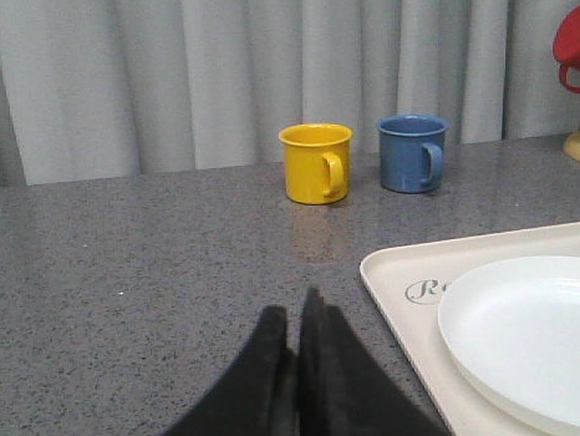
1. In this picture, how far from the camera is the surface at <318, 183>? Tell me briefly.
It's roughly 63.1 centimetres from the lens.
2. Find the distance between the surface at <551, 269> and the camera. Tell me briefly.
Approximately 45.6 centimetres.
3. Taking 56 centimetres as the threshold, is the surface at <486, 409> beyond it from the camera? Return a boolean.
false
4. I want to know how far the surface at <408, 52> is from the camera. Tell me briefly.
Roughly 74.4 centimetres.
